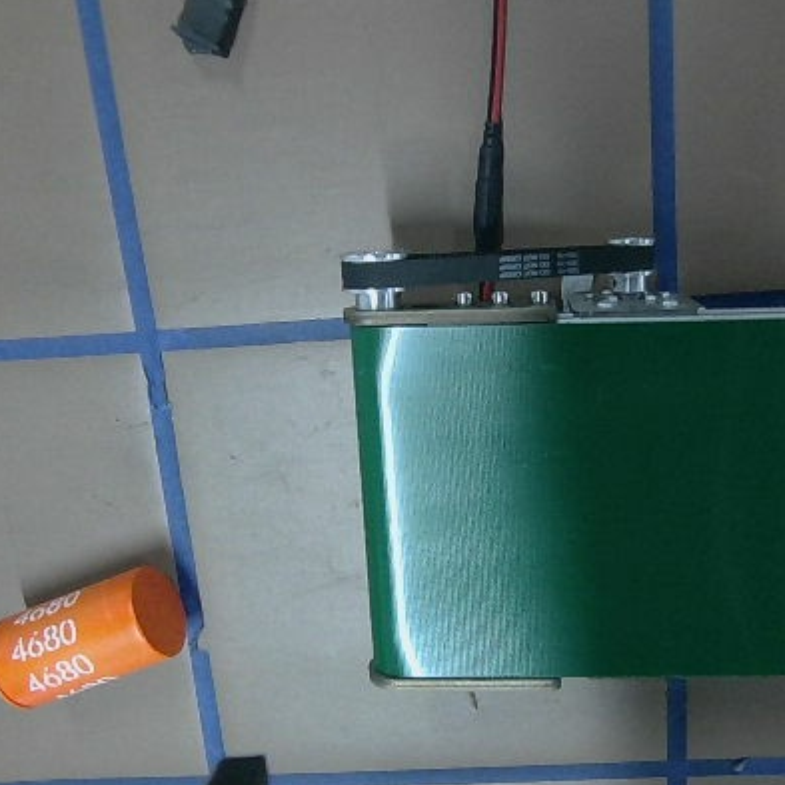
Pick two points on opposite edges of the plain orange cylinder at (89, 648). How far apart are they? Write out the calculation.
Physical size ~ 4.4 cm
Endpoints: (69, 594), (102, 682)
Size in pixels = sqrt((102 - 69)**2 + (682 - 594)**2) = 94 px
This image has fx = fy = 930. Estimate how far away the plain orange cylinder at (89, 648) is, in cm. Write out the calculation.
Depth = focal length * physical size / size in pixels = 930 * 4.4 / 94 = 43.5 cm
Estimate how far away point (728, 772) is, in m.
0.48
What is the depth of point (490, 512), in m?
0.36
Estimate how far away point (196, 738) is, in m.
0.49
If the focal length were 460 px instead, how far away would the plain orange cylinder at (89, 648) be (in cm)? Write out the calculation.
Depth = focal length * physical size / size in pixels = 460 * 4.4 / 94 = 21.5 cm
